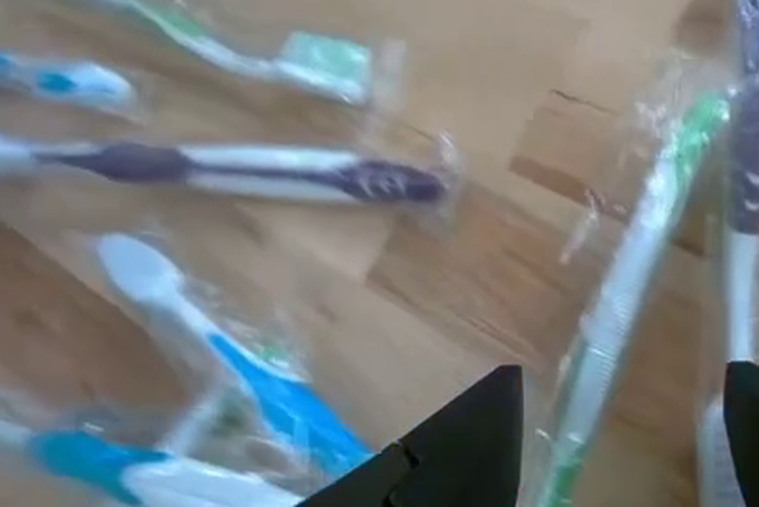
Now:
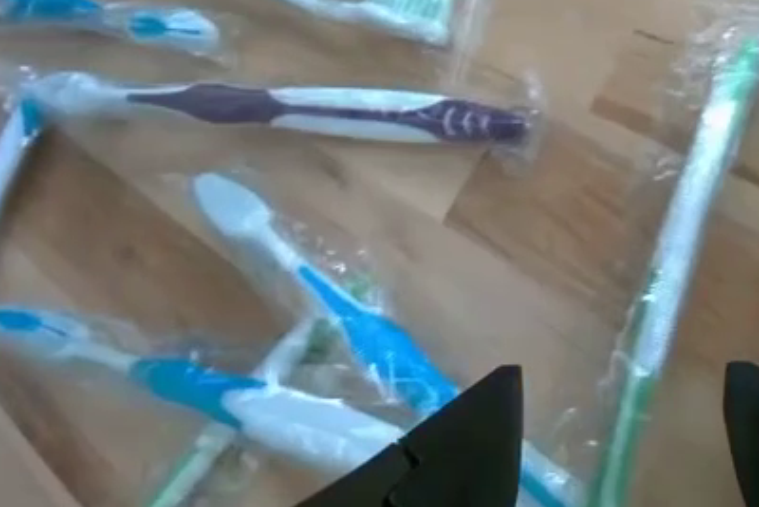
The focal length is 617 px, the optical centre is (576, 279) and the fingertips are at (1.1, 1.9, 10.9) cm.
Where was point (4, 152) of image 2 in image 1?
out of view
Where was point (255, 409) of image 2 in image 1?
[156, 484]
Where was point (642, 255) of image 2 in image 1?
[569, 315]
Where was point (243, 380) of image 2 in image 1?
[146, 453]
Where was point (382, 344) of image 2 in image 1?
[297, 413]
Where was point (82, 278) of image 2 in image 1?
out of view
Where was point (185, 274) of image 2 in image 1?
[88, 340]
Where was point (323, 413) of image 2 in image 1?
[230, 487]
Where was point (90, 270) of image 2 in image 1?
out of view
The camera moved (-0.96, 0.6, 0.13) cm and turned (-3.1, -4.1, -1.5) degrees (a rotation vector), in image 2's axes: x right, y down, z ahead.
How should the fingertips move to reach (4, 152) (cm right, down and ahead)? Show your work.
Same point in image 1: out of view, so can't triangulate
Depth by eye ≈ 22.5 cm
Right of the camera ≈ -21.1 cm
Down from the camera ≈ -4.7 cm
Offset = (right, down, depth) − fingertips = (-21.1, -4.7, 22.5) − (1.1, 1.9, 10.9) = (-22.2, -6.6, 11.6) cm
If I closed now, would that point be between the fingertips? no
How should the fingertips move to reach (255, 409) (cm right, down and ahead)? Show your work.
Same point in image 1: (156, 484)
Lens distortion: small
Without the rotation = (156, 484) rotated by (3.1, 4.1, 1.5) degrees = (219, 430)
Shift in x = 219 − 255 = -36 px
Pixels from centre = 219 − 576 = -357 px
Depth = (focal length × move right − pixels from centre × move ahead) / shift = (617 × (-0.96) − (-357) × 0.13) / (-36) = (-592.32 − (-46.41)) / (-36) = -545.91 / (-36) = 15.2 cm
Right of the camera = (x − centre x) × depth / focal length = (255 − 576) × 15.2 / 617 = -7.9 cm
Down from the camera = (y − centre y) × depth / focal length = (409 − 279) × 15.2 / 617 = 3.2 cm
Offset = (right, down, depth) − fingertips = (-7.9, 3.2, 15.2) − (1.1, 1.9, 10.9) = (-9.0, 1.3, 4.3) cm
If I closed now, would that point be between the fingertips? no
